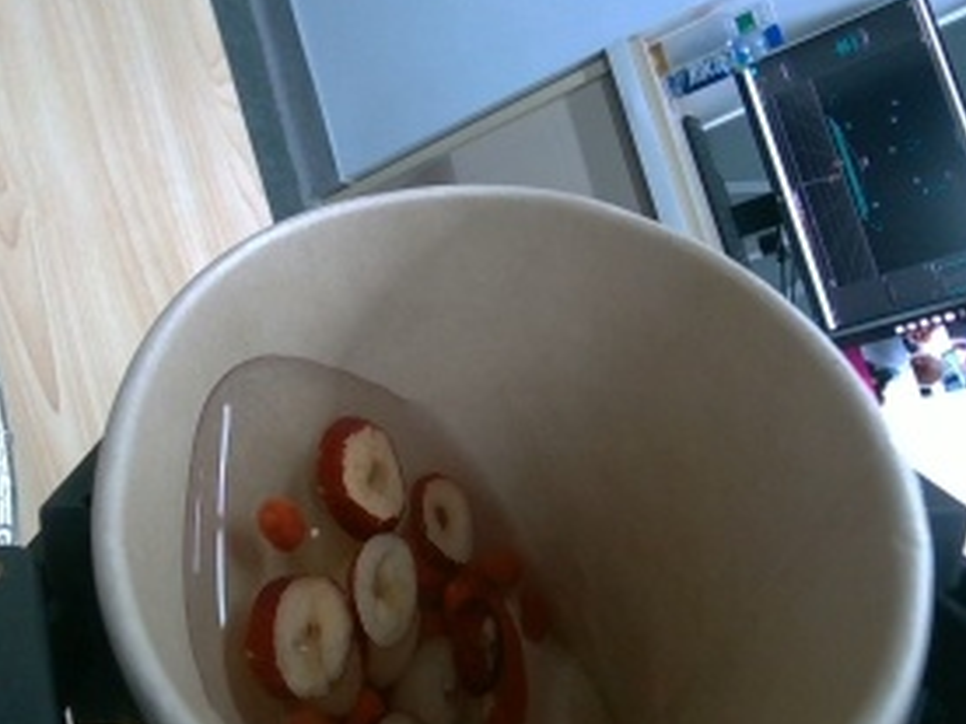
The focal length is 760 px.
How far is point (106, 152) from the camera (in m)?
0.38
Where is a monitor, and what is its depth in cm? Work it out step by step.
Pixel: (880, 162)
Edge pixels: (826, 31), (925, 308)
Apparent span = √((925 − 826)² + (308 − 31)²) = 294 px
Physical span ≈ 59.0 cm
Depth = focal length × physical span ÷ apparent span = 760 × 59.0 ÷ 294 = 152.5 cm
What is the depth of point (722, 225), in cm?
156.2
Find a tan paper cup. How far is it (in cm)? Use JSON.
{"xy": [502, 491], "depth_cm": 13.1}
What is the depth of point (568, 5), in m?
1.37
